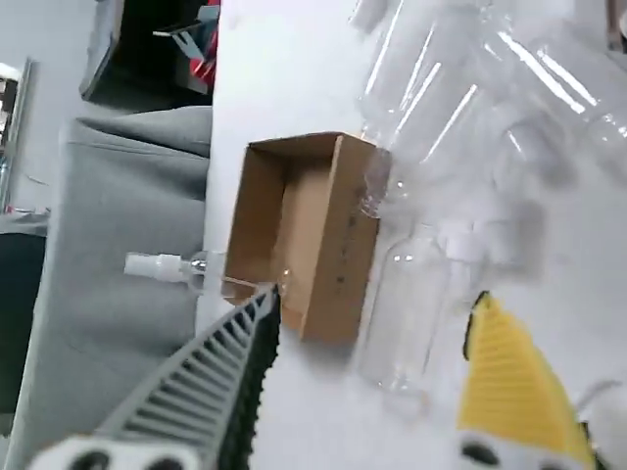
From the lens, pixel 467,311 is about 28.0 centimeters away.
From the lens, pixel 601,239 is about 22.6 centimeters away.
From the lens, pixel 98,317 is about 52.3 centimeters away.
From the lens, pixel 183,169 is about 66.1 centimeters away.
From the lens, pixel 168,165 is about 65.0 centimeters away.
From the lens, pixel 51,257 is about 52.0 centimeters away.
